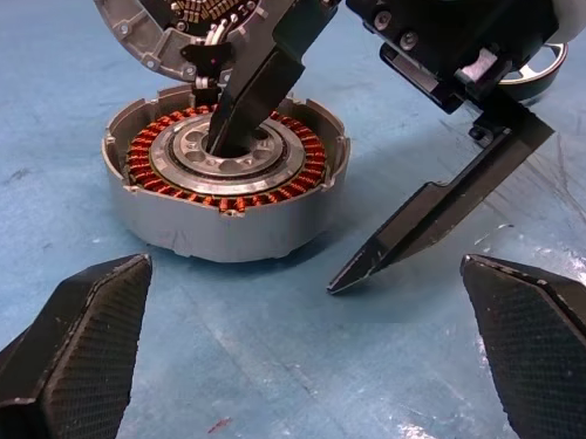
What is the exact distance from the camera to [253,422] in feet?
0.414

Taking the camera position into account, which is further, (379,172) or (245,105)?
(379,172)

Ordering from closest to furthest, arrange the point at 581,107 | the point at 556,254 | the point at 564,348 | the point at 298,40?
the point at 564,348, the point at 298,40, the point at 556,254, the point at 581,107

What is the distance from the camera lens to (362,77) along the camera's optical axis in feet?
0.974

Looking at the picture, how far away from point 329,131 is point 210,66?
0.187 feet

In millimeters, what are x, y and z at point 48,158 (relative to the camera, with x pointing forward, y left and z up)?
(209, 113, 28)

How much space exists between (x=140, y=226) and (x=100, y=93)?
13.2cm

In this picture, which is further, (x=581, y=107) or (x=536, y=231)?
(x=581, y=107)

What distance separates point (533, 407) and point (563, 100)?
0.890ft

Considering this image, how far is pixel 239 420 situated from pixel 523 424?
2.92 inches

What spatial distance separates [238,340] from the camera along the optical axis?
14.6 cm

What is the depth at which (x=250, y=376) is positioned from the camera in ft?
0.449

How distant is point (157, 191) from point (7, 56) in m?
0.206

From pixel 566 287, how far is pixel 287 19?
0.114 m

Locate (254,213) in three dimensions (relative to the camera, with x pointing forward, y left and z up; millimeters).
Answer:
(151, 12, 2)

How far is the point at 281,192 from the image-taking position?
0.532 feet

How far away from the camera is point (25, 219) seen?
178 mm

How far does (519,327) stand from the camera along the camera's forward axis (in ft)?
0.271

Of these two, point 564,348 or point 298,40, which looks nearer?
point 564,348

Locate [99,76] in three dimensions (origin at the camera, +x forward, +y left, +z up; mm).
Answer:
(273, 116, 86)

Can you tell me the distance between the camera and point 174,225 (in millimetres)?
156

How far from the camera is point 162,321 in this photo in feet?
0.488

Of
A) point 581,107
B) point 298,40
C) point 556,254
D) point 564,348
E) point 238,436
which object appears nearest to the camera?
point 564,348
